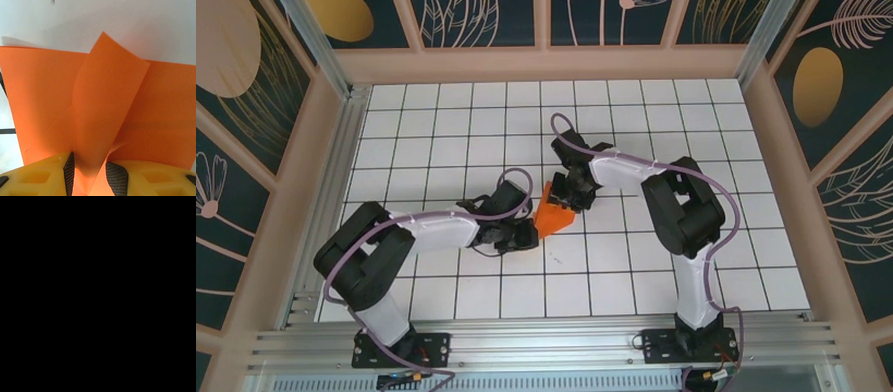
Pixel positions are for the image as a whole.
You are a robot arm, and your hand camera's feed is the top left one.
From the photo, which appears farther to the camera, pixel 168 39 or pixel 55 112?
pixel 55 112

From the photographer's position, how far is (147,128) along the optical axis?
7.2 cm

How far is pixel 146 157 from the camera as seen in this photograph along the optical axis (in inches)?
3.08

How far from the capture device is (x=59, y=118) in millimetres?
83

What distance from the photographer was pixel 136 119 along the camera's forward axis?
7.2cm

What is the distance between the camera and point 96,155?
84 millimetres

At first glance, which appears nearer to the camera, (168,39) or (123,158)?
(168,39)

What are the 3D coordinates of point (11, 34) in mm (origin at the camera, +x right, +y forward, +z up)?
(-41, 74, 30)

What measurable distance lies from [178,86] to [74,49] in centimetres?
4.5

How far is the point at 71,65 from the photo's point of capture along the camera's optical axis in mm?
71

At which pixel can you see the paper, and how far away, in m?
[105, 94], 0.070 m

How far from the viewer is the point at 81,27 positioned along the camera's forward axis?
0.218 ft

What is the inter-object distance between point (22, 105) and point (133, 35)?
0.064m

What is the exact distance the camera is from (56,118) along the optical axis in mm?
83

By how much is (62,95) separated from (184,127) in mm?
57

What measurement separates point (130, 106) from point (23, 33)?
0.059 metres

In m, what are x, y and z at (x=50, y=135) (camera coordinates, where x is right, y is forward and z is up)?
(-0.026, 0.087, -0.020)
